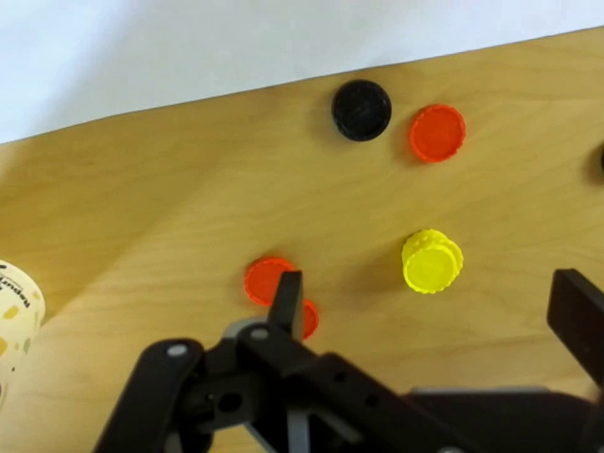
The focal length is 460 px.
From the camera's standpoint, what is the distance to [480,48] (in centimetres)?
23.7

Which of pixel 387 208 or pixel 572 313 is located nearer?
pixel 572 313

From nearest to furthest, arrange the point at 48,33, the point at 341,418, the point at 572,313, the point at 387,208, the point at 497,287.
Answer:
the point at 341,418
the point at 572,313
the point at 48,33
the point at 387,208
the point at 497,287

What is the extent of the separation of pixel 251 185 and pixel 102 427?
20.0cm

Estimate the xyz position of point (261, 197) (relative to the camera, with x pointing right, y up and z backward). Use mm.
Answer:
(-22, 16, -263)

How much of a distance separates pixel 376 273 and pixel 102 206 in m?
0.162

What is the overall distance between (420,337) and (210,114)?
20.1 cm

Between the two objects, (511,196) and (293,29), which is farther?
(511,196)

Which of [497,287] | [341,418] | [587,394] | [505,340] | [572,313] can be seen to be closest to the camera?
[341,418]

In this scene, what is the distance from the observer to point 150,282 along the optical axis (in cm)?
28.0

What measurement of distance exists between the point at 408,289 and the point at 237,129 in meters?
0.147

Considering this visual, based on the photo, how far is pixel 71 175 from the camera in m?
0.250

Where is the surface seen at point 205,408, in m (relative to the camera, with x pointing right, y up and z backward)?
(-0.023, -0.043, -0.112)

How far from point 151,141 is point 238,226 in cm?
6.4

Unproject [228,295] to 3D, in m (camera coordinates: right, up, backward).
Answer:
(-0.044, -0.042, -0.288)

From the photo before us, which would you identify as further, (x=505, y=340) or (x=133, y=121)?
(x=505, y=340)

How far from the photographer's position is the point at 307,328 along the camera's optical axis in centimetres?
29.7

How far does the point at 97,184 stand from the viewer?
25.3 centimetres

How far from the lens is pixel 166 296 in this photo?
284 mm

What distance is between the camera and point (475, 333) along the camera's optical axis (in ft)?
1.041

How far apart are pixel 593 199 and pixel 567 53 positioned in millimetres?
96

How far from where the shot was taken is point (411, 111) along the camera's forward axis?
0.248m

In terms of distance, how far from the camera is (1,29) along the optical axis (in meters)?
0.220
